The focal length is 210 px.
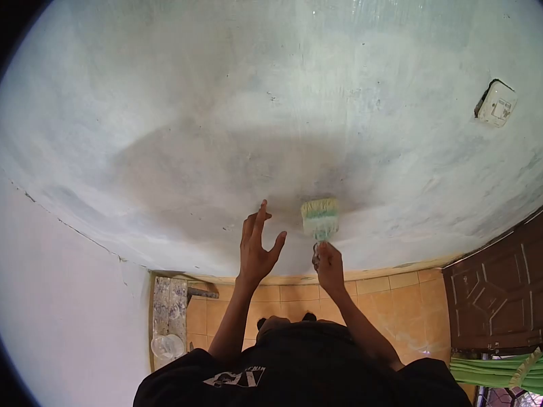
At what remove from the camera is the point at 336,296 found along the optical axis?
403mm

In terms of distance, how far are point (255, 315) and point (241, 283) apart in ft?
3.942

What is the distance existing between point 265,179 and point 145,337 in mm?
1371

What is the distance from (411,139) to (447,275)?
1776mm

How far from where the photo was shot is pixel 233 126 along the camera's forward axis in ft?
0.865

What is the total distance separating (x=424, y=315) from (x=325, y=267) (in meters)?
1.569

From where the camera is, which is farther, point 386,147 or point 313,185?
point 313,185

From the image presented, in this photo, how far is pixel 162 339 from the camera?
2.966ft

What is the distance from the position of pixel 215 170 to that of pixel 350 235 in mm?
445

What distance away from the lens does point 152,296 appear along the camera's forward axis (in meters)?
1.193

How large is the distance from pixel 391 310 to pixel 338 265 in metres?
1.371

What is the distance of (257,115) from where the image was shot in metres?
0.247

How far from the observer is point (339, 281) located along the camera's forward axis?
41.3 centimetres

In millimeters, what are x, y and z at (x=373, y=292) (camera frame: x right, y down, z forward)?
(780, 694, 1382)

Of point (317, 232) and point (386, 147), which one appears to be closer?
point (386, 147)

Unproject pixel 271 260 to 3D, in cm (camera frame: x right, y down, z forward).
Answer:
(-0.2, 11.8, 42.1)

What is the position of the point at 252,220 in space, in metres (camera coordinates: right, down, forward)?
(-0.037, 0.033, 0.418)

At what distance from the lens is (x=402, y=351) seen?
3.488 feet

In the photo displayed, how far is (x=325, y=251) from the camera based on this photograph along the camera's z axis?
41.4 cm

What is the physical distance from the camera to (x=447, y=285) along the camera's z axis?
3.996 feet
